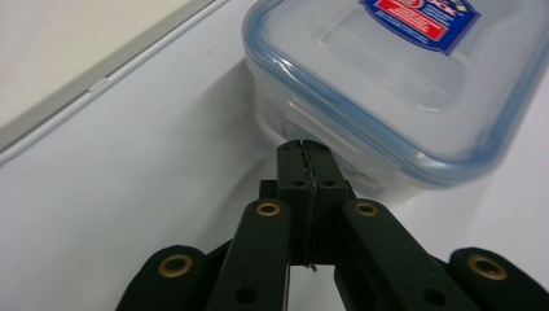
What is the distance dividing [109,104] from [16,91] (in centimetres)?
3.4

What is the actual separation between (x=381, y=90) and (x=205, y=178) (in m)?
0.079

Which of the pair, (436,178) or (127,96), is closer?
(436,178)

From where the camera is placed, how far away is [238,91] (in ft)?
0.474

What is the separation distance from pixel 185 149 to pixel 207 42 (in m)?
0.068

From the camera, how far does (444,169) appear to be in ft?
0.255

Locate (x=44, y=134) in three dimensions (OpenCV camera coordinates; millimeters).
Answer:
(-102, -9, 125)

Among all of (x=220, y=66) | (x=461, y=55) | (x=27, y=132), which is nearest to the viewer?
(x=461, y=55)

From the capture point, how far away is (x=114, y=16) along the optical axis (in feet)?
0.465

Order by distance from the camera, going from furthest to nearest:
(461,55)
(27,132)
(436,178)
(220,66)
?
(220,66)
(27,132)
(461,55)
(436,178)

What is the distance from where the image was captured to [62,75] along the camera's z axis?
12.3 centimetres

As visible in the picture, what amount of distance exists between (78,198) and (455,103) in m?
0.145

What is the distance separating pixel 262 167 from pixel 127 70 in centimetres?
8.5

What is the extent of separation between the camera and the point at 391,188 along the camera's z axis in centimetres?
10.0

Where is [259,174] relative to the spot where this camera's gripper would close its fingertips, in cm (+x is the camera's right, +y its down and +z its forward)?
(-1.7, 0.2, 1.3)

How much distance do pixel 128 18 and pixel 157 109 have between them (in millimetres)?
51

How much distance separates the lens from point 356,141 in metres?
0.086

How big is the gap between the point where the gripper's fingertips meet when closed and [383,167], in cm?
3.4

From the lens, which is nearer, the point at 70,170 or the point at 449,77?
the point at 449,77

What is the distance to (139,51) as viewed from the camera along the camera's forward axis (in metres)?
0.140

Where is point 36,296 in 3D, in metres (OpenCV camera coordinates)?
(-0.084, 0.050, 0.099)

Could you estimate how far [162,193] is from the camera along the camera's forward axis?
118mm

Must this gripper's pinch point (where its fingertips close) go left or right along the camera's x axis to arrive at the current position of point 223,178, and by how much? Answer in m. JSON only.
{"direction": "left", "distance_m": 0.033}

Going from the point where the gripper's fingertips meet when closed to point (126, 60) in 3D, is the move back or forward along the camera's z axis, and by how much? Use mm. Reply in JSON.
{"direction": "forward", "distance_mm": 25}

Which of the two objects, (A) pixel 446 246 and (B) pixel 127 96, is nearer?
(A) pixel 446 246

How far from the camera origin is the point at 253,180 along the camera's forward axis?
0.123m

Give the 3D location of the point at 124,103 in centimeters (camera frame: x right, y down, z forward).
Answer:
(-7.2, -2.5, 13.6)
